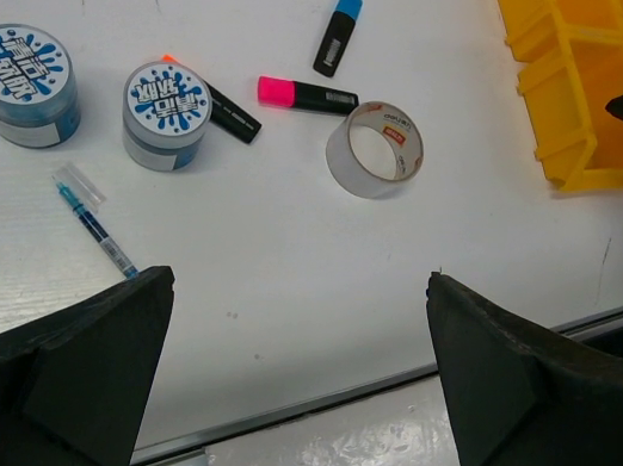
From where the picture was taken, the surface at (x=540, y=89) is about 56.4 centimetres away.
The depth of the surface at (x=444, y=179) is 51.3 centimetres.
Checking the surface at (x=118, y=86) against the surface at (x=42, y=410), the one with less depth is the surface at (x=42, y=410).
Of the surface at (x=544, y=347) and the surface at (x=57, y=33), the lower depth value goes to the surface at (x=544, y=347).
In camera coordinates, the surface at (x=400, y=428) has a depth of 41.9 centimetres.
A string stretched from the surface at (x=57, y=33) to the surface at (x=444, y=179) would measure 39.6 centimetres.
